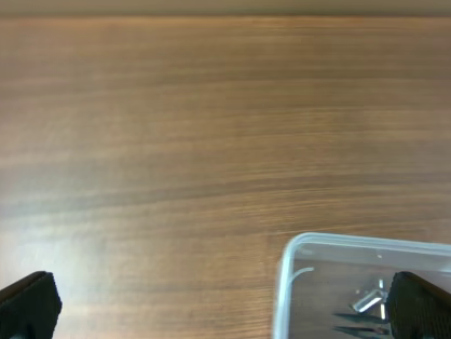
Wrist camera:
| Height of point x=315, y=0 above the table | 2.3 centimetres. |
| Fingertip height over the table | 26.3 centimetres. |
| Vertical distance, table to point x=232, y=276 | 0.0 centimetres. |
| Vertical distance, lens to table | 36.4 centimetres. |
